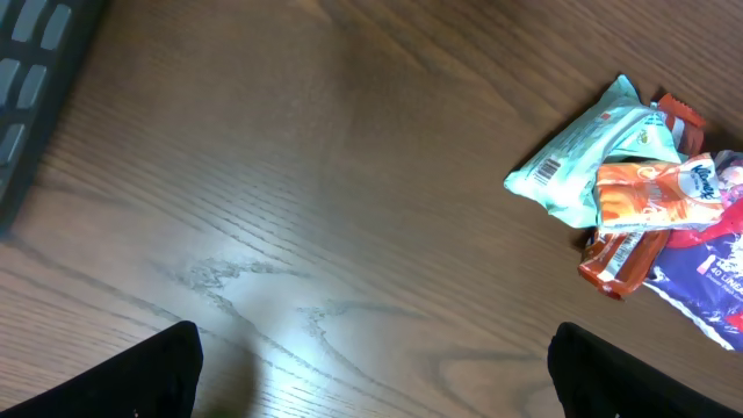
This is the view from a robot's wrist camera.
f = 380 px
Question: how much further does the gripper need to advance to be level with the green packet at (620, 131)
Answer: 19.1cm forward.

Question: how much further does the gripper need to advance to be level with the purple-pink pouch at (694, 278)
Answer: 16.2cm forward.

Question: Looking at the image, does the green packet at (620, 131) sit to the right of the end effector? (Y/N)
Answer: Y.

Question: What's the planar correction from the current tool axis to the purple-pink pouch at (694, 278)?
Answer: It's 24.4cm right and 9.9cm down.

